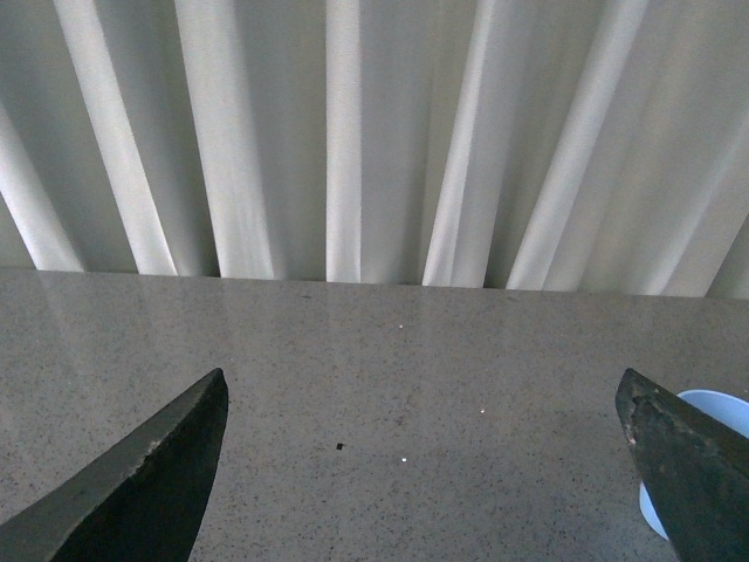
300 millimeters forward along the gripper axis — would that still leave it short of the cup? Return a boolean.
false
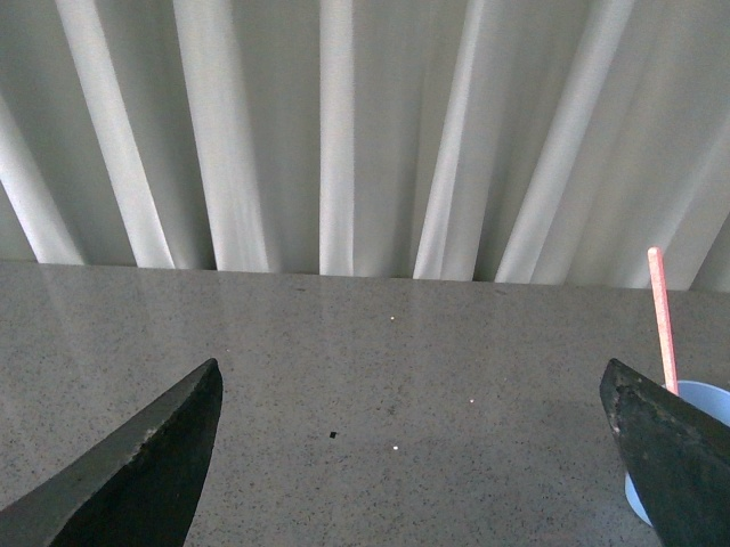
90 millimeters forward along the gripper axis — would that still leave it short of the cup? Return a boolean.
true
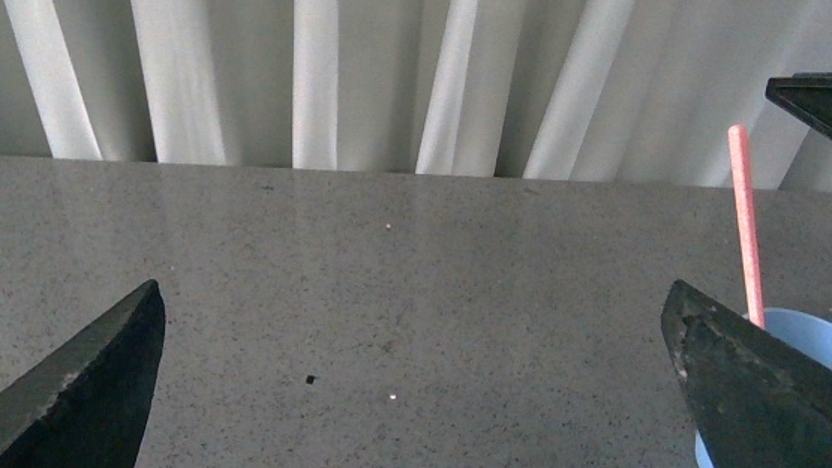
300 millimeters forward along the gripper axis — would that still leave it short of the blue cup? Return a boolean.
false
